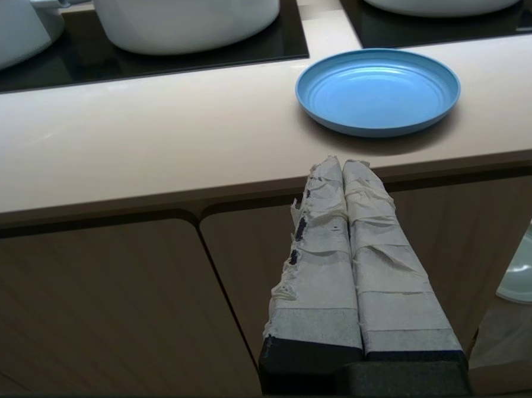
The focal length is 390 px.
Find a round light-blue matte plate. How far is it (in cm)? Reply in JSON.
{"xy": [376, 92], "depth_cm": 49.9}
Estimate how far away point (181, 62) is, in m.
0.613
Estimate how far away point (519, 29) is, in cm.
61.8
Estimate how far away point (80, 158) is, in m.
0.452
